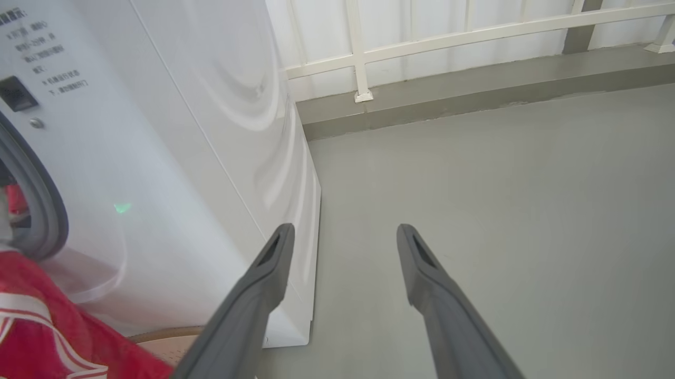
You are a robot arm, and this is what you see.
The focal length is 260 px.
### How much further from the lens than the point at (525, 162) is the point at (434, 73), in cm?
39.4 centimetres

